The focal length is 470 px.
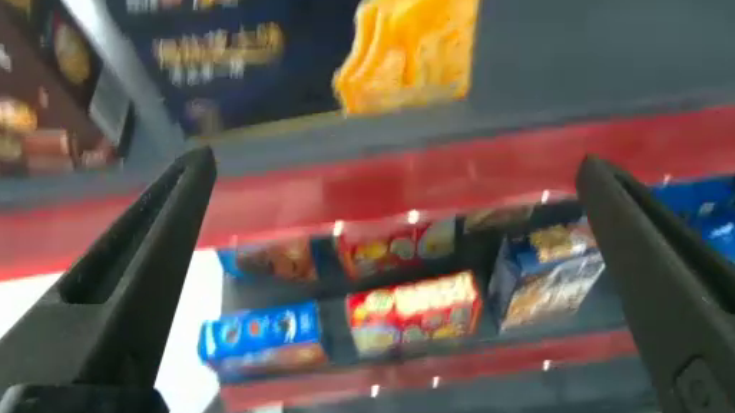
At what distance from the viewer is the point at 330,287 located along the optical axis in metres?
0.594

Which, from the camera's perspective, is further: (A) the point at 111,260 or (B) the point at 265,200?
(B) the point at 265,200

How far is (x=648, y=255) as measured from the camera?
0.315 feet

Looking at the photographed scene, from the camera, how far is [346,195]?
24.4 cm

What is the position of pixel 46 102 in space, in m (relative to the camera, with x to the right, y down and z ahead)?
(-0.142, -0.046, 0.202)

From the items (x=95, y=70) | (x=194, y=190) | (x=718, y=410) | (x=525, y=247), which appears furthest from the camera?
(x=525, y=247)

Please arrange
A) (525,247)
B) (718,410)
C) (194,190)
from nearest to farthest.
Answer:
(718,410) → (194,190) → (525,247)

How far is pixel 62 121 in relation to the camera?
21.1 cm

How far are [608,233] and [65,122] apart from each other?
22.6 centimetres

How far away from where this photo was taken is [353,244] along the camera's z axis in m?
0.547

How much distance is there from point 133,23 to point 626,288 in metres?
0.196

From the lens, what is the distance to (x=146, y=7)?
0.181m

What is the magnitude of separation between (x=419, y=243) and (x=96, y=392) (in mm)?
506

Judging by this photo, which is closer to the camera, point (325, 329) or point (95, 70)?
point (95, 70)

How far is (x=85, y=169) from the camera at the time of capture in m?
0.237

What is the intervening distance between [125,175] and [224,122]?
0.057 metres

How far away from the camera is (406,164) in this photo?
23.7 centimetres

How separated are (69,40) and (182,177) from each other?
148 millimetres

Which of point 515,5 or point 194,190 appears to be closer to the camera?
point 194,190

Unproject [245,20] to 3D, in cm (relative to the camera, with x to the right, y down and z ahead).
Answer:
(-5.1, -7.7, 19.1)

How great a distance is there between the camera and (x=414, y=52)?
0.711 feet

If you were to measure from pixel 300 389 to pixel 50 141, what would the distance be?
410mm

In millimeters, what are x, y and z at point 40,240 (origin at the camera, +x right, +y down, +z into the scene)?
(-170, 18, 238)
